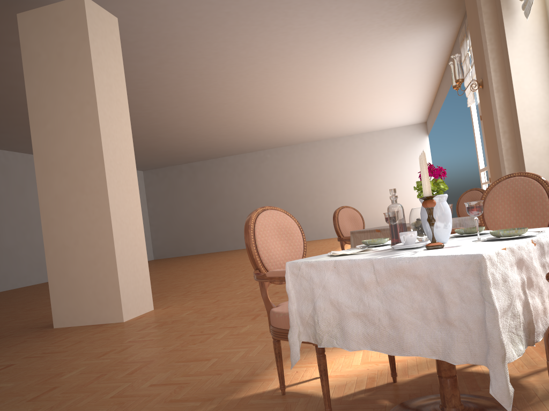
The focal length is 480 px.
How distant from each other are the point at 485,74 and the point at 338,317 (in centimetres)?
379

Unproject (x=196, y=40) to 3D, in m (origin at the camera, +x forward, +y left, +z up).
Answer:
(7.81, 1.28, 2.80)

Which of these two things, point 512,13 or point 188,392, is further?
point 512,13

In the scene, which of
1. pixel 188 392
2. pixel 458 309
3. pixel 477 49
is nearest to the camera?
pixel 458 309

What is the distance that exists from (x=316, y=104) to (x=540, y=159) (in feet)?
31.0

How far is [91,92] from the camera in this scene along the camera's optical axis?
5.21 meters

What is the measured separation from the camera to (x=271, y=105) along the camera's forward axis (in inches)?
499

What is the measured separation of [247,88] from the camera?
10854 millimetres

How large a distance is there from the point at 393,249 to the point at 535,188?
104 cm

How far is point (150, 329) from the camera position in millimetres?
4471

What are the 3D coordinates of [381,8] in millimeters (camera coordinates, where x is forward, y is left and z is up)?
(7498, -1687, 3207)

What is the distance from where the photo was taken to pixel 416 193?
18.4 metres

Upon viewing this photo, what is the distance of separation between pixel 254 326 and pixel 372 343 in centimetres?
257

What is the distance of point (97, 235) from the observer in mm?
5201

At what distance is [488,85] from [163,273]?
903 cm

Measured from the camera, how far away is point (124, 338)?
4.23 metres

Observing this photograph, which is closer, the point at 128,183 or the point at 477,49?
the point at 477,49

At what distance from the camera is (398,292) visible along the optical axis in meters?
1.46

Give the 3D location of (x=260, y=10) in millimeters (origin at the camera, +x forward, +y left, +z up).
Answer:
(7041, 202, 2972)

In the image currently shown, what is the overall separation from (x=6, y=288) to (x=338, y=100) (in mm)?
10536

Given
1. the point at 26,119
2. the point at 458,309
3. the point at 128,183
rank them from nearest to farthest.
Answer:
the point at 458,309 < the point at 128,183 < the point at 26,119

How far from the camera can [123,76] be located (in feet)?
19.1

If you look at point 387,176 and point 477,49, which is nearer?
point 477,49
